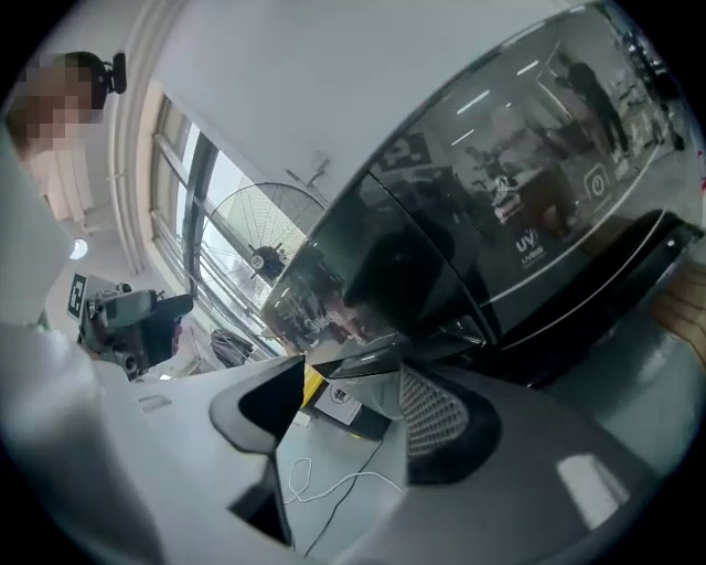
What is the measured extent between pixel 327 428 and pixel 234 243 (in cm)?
193.4

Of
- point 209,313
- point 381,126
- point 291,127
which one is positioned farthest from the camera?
point 209,313

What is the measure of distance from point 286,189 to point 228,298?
7.578 ft

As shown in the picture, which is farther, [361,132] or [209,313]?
[209,313]

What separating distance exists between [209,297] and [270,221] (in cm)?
262.2

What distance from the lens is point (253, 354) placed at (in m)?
2.659

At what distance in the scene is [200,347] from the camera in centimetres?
315.3

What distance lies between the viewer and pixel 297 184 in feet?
2.785

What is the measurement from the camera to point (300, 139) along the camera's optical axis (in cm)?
72.6

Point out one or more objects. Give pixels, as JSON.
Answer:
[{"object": "drawer", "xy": [363, 354]}]

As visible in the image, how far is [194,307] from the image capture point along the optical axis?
2849mm

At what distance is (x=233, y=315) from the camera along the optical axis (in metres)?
2.558

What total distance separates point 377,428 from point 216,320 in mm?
3934

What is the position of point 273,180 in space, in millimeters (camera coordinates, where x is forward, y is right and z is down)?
(878, -450, -578)

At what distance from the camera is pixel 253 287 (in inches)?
77.83

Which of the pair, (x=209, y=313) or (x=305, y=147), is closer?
(x=305, y=147)

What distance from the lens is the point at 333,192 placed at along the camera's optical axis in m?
0.828

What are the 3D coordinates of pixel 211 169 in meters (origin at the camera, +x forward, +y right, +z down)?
(1.352, -1.521, -1.191)
